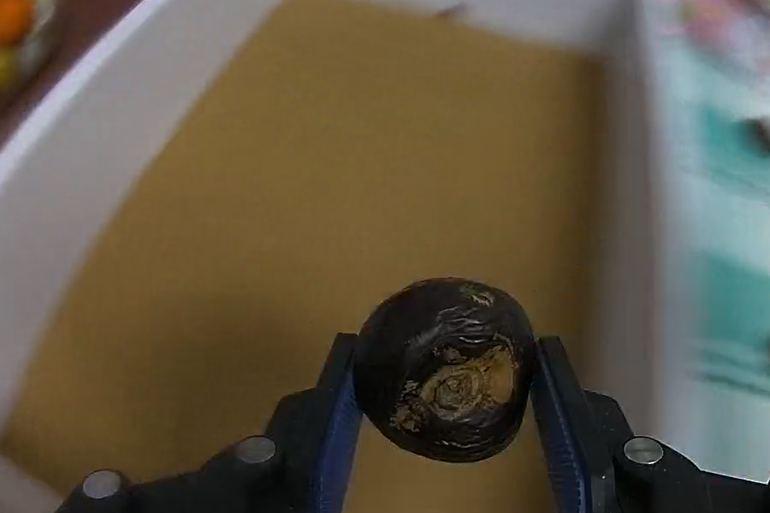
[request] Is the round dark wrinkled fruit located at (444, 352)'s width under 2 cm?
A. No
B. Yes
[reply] A.
